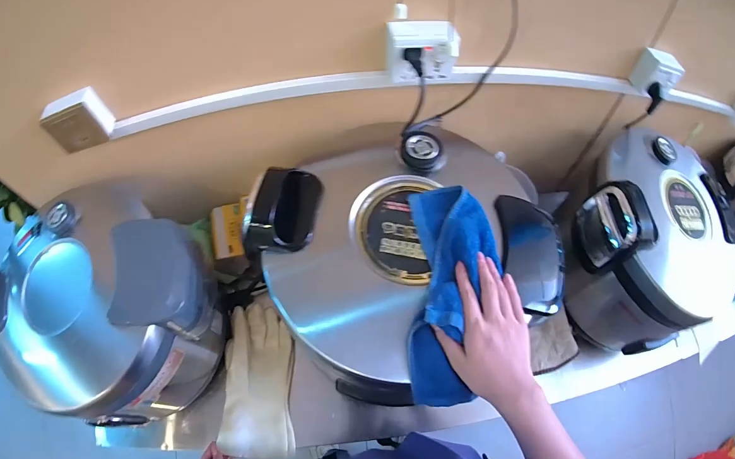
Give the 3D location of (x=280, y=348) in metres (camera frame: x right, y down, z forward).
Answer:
(-0.172, 0.238, 0.738)

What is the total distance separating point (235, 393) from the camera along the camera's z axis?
2.221 feet

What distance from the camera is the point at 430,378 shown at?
0.422 meters

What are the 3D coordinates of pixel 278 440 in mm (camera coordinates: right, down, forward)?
(-162, 406, 660)

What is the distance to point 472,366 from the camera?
1.302 feet

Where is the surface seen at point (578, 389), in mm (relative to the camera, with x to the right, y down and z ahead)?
(752, 515, 1120)

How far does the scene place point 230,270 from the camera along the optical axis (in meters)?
0.772

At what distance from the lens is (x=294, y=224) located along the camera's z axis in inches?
21.97

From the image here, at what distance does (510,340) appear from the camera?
0.402 meters

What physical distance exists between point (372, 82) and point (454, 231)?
0.764ft

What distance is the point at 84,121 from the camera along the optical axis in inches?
16.34

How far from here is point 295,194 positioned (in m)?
0.570

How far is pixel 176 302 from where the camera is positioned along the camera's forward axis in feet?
1.529

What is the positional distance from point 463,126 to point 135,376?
27.06 inches
